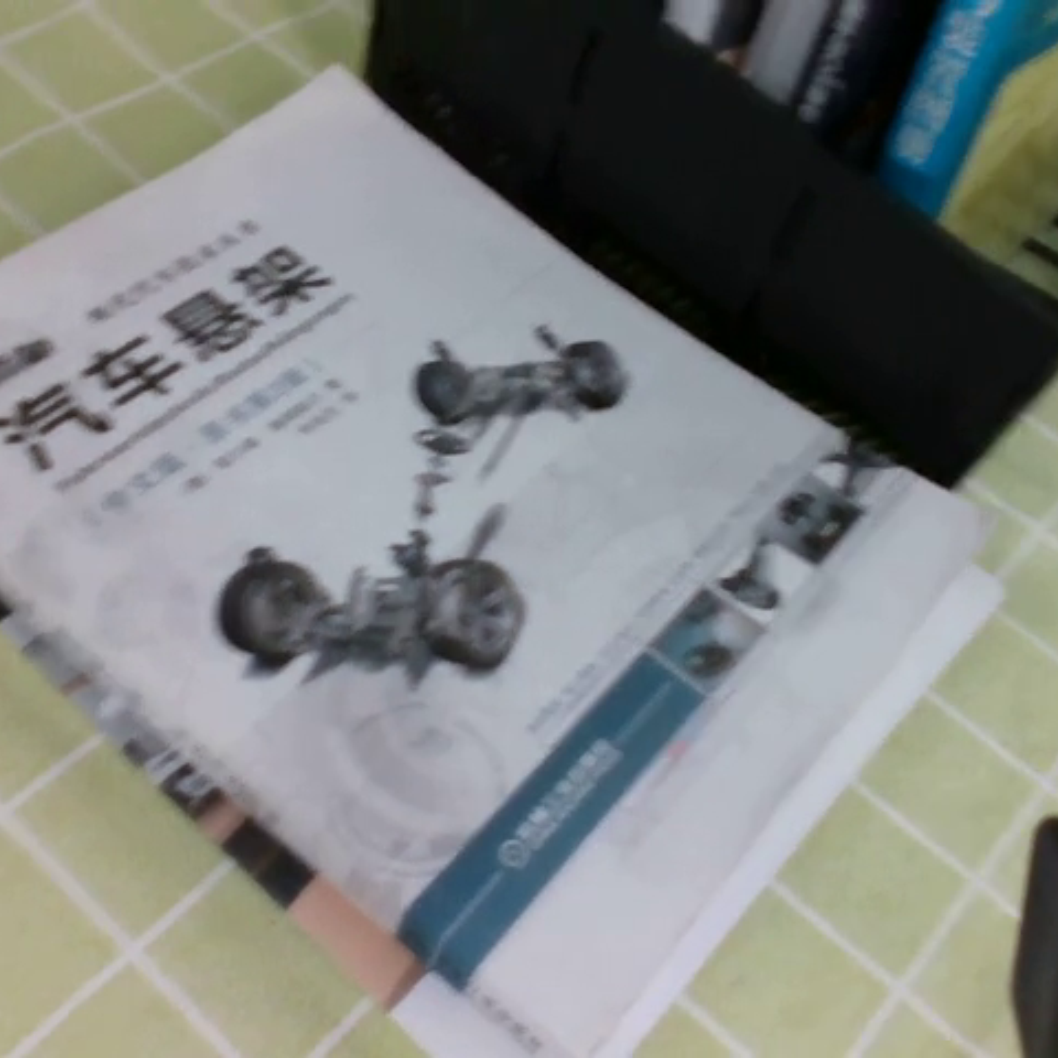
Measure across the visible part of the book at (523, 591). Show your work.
Physical span ≈ 25.9 cm
Edge pixels: (87, 216), (777, 810)
Apparent span = √((777 − 87)² + (810 − 216)²) = 910 px
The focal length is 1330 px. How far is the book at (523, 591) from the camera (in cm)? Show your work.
Depth = focal length × physical span ÷ apparent span = 1330 × 25.9 ÷ 910 = 37.9 cm
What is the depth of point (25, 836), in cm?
32.0
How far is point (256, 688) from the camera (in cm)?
31.8
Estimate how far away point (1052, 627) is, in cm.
41.4
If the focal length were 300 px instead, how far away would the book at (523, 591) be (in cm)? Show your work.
Depth = focal length × physical span ÷ apparent span = 300 × 25.9 ÷ 910 = 8.5 cm
